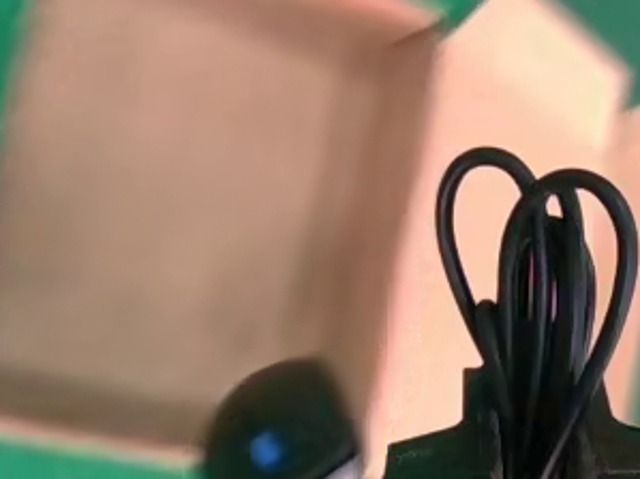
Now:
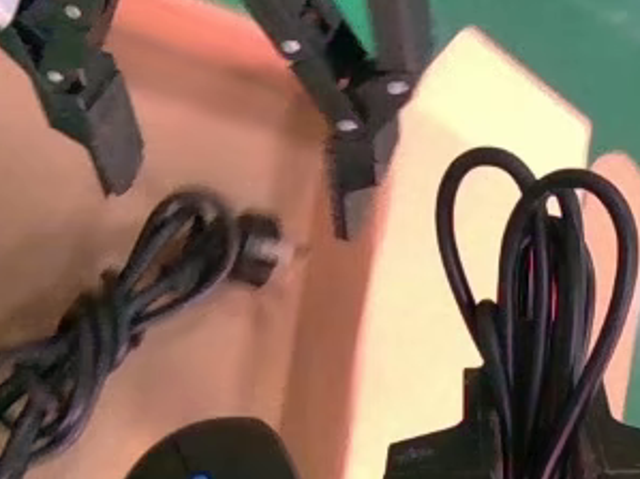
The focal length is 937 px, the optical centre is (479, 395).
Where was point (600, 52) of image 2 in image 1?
out of view
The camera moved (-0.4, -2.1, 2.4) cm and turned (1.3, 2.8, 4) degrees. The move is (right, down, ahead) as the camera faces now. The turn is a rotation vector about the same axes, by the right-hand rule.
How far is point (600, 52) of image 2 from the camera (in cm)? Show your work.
Same point in image 1: out of view, so can't triangulate
Depth ≈ 57.0 cm
